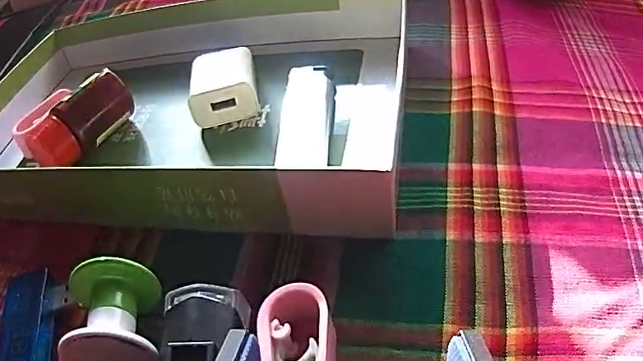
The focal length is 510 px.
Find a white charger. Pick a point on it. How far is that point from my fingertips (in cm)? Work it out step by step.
Where the fingertips would meet: at (353, 355), depth ≈ 12.9 cm
White charger: at (224, 92), depth ≈ 23.0 cm
Ahead = object depth - fingertip depth = 23.0 - 12.9 = 10.1 cm
Right of the fingertips ≈ -6.0 cm
Down from the fingertips ≈ -9.5 cm
Distance = √(ahead² + right² + down²) = √(10.1² + (-6.0)² + (-9.5)²) = 15.1 cm
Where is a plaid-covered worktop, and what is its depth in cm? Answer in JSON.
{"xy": [641, 240], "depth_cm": 17.0}
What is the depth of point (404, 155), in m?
0.215
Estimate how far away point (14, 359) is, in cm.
14.9
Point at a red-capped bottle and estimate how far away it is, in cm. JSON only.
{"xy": [82, 125], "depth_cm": 21.6}
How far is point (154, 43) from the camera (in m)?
0.295
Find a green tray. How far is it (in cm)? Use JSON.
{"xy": [156, 207], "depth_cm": 18.9}
